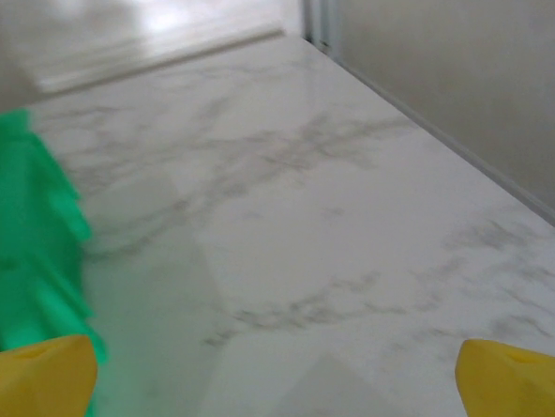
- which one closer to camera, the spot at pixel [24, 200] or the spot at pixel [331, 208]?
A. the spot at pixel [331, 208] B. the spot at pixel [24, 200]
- B
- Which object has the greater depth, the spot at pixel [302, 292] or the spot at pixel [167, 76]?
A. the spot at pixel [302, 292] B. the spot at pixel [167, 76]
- B
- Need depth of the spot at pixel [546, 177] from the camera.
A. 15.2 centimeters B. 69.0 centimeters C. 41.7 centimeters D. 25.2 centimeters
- D
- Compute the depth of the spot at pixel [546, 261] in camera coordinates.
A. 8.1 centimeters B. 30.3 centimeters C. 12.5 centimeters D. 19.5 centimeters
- D
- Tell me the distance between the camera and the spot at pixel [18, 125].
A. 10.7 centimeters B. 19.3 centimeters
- B
